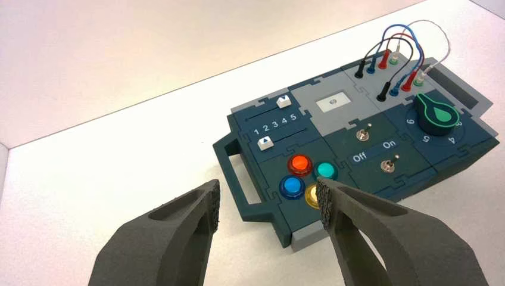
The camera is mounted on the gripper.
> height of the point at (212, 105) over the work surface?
Relative to the work surface, the height of the point at (212, 105) is 0.000 meters.
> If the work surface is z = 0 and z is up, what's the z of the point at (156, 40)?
Measured up from the work surface, the point at (156, 40) is at 0.121 meters.
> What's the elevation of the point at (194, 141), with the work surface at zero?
The point at (194, 141) is 0.000 meters above the work surface.
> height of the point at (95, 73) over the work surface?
The point at (95, 73) is 0.097 meters above the work surface.
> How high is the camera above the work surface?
The lens's height over the work surface is 0.397 meters.
